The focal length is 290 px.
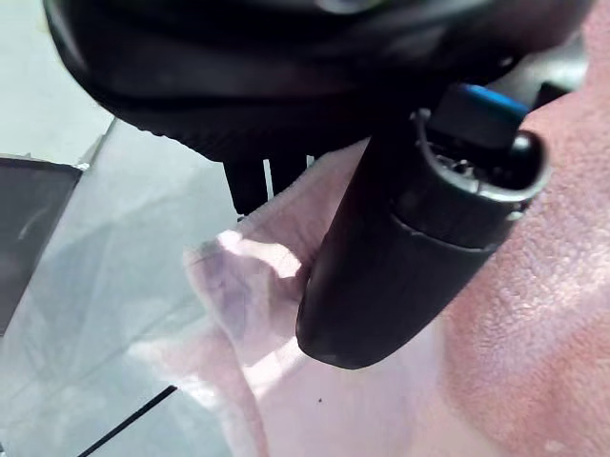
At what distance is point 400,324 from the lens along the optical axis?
71mm

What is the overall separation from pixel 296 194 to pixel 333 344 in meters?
0.046

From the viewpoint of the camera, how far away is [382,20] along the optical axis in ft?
0.157

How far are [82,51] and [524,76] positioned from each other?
0.259ft

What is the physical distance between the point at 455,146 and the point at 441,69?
0.015m

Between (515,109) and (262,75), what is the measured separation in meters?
0.046

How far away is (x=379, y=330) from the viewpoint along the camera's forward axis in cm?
7.4

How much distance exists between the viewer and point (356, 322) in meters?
0.074

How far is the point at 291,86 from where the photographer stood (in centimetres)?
5.6

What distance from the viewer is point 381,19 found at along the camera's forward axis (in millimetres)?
48

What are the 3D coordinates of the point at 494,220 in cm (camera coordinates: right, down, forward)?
(3.4, -0.4, 5.5)

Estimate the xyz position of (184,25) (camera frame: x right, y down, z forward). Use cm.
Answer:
(-2.1, -3.4, 4.6)

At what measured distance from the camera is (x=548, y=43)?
2.10 inches

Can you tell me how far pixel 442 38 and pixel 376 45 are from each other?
12 millimetres

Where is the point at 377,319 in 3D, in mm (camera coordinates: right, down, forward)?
(15, 20, 71)

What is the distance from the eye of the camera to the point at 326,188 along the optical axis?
0.277 feet

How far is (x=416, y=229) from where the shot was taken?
55 millimetres

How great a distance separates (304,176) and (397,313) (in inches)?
1.83
